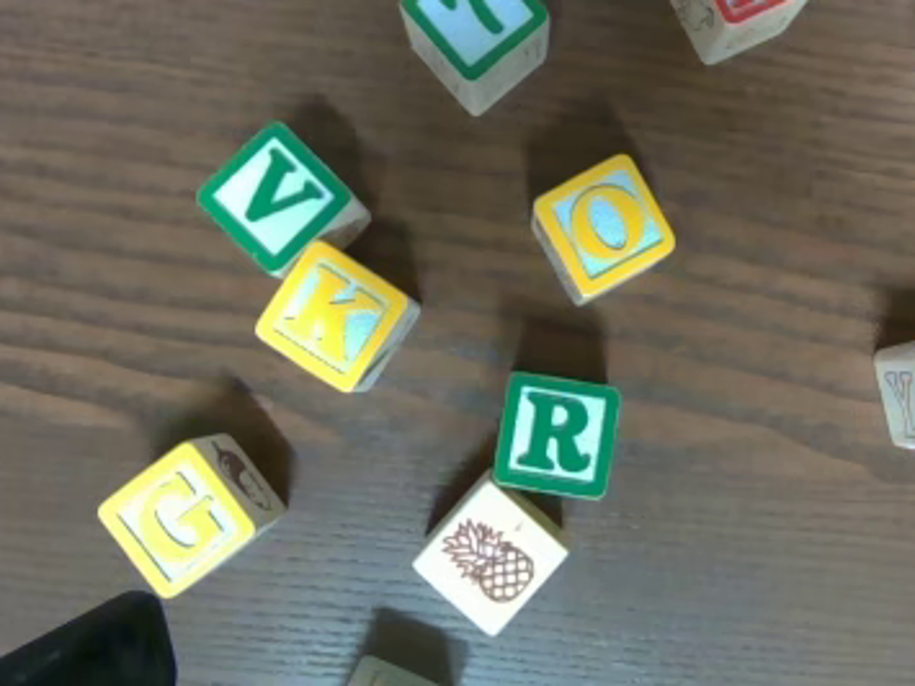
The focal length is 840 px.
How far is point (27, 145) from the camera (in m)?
0.245
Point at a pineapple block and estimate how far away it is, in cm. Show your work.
Position in the image: (496, 550)
Endpoints: (451, 599), (531, 509)
Span in pixels = sqrt((531 - 451)^2 + (599 - 509)^2) = 120 px
True span ≈ 3.1 cm
Depth = focal length * true span / span in pixels = 840 * 3.1 / 120 = 21.7 cm
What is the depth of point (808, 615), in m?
0.254
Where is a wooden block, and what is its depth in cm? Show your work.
Position in the image: (186, 514)
Endpoints: (155, 465), (228, 558)
Span in pixels = sqrt((228 - 155)^2 + (558 - 465)^2) = 118 px
True span ≈ 3.0 cm
Depth = focal length * true span / span in pixels = 840 * 3.0 / 118 = 21.4 cm
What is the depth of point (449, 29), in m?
0.223
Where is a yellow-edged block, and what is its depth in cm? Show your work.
Position in the image: (336, 321)
Endpoints: (283, 284), (391, 356)
Span in pixels = sqrt((391 - 283)^2 + (356 - 284)^2) = 130 px
True span ≈ 3.3 cm
Depth = focal length * true span / span in pixels = 840 * 3.3 / 130 = 21.3 cm
